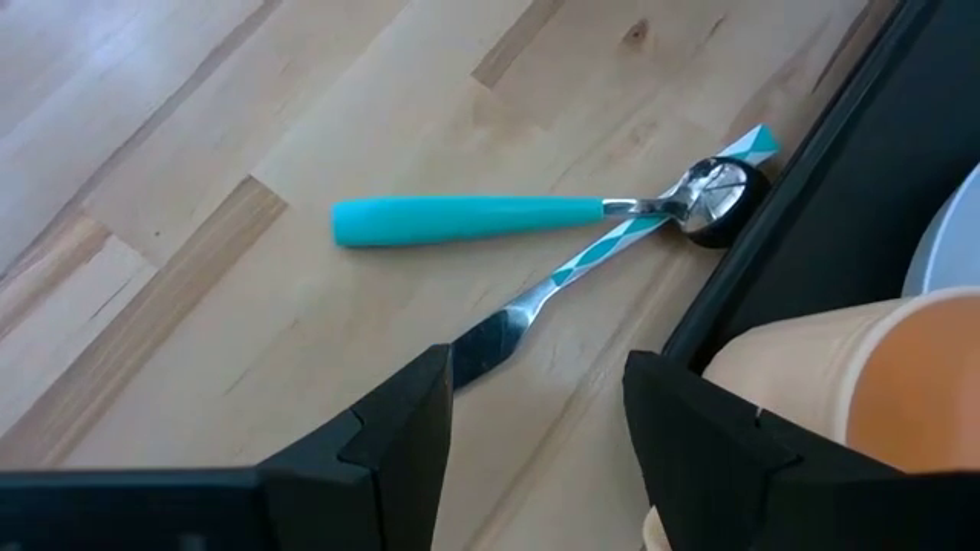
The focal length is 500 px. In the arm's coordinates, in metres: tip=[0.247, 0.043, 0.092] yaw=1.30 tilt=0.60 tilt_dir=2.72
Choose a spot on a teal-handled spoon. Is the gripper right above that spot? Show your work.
Teal-handled spoon: pixel (476, 218)
Where the gripper would land: (495, 383)
Offset right in the picture ≈ -0.010 m
Offset up in the picture ≈ 0.066 m
Picture right, in the arm's axes = (cos(yaw), sin(yaw)) = (cos(1.30), sin(1.30)) = (0.267, 0.964)
Picture up, in the arm's axes = (-sin(yaw), cos(yaw)) = (-0.964, 0.267)
Move = offset right * picture right + offset up * picture up = -0.010 * (0.267, 0.964) + 0.066 * (-0.964, 0.267) = (-0.066, 0.008) m
New position = tip + move = (0.247, 0.043) + (-0.066, 0.008) = (0.181, 0.051) m
Length of the move = sqrt((-0.066)^2 + 0.008^2) = 0.066 m
Lined up (within 0.02 m)? 0.066 >= 0.02, so no
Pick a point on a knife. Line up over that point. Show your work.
Knife: pixel (529, 308)
Where the gripper would land: (495, 383)
Offset right in the picture ≈ 0.012 m
Offset up in the picture ≈ 0.030 m
Picture right, in the arm's axes = (cos(yaw), sin(yaw)) = (cos(1.30), sin(1.30)) = (0.267, 0.964)
Picture up, in the arm's axes = (-sin(yaw), cos(yaw)) = (-0.964, 0.267)
Move = offset right * picture right + offset up * picture up = 0.012 * (0.267, 0.964) + 0.030 * (-0.964, 0.267) = (-0.026, 0.020) m
New position = tip + move = (0.247, 0.043) + (-0.026, 0.020) = (0.221, 0.063) m
Length of the move = sqrt((-0.026)^2 + 0.020^2) = 0.033 m
Lined up before moving (within 0.02 m)? 0.033 >= 0.02, so no
